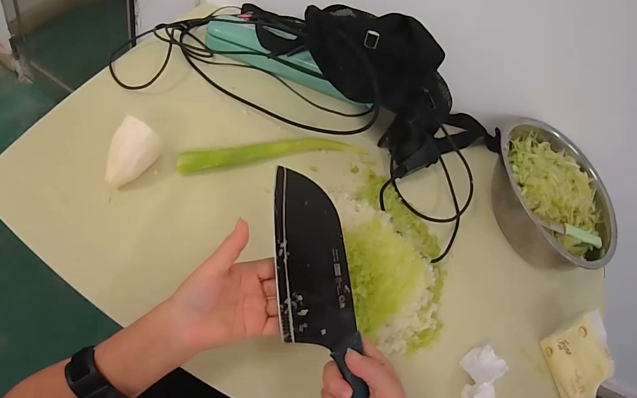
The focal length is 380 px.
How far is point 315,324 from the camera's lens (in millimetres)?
314

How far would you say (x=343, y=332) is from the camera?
31.6 cm

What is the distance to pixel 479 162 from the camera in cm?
64.0

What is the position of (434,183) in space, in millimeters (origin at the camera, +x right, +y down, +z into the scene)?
(185, -22, 580)

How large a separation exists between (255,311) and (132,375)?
0.12 m

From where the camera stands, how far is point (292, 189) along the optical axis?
368 millimetres

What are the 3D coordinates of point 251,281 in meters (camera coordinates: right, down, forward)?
(-0.059, 0.075, 0.333)

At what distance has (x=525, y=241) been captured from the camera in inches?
19.96

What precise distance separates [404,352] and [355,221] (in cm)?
17.1

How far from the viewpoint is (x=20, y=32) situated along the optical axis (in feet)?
3.42

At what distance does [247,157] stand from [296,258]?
20.3cm

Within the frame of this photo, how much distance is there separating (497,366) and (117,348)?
0.43m

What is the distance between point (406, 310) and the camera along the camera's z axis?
413mm

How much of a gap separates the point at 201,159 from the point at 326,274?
233mm

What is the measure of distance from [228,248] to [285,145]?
9.79 inches

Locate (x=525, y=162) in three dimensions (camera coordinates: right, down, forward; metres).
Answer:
(0.358, -0.052, 0.578)

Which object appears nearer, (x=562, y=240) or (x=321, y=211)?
(x=321, y=211)

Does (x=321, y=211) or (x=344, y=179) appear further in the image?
(x=344, y=179)

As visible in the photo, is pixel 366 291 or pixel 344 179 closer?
pixel 366 291

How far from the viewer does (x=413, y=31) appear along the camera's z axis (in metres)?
0.49

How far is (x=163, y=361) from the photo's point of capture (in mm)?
282

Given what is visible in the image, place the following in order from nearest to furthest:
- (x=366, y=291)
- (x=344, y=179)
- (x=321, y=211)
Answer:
(x=321, y=211)
(x=366, y=291)
(x=344, y=179)

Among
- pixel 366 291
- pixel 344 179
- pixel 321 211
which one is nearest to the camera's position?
pixel 321 211
